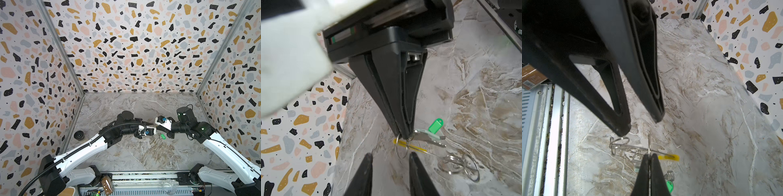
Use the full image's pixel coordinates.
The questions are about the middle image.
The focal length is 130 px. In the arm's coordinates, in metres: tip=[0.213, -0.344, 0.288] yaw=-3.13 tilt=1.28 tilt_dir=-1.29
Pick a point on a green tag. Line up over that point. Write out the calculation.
Green tag: at (435, 125)
Going straight down, the gripper lands at: (484, 189)
Offset right in the picture ≈ -0.060 m
Offset up in the picture ≈ 0.135 m
Picture right, in the arm's axes = (cos(yaw), sin(yaw)) = (cos(-3.13), sin(-3.13)) = (-1.000, -0.012)
Picture up, in the arm's axes = (-sin(yaw), cos(yaw)) = (0.012, -1.000)
Move = offset right * picture right + offset up * picture up = -0.060 * (-1.000, -0.012) + 0.135 * (0.012, -1.000) = (0.062, -0.134) m
Target = tip + move = (0.213, -0.344) + (0.062, -0.134) = (0.275, -0.478) m
Distance to move = sqrt(0.062^2 + (-0.134)^2) = 0.148 m
Already lined up (within 0.02 m)? 0.148 >= 0.02, so no
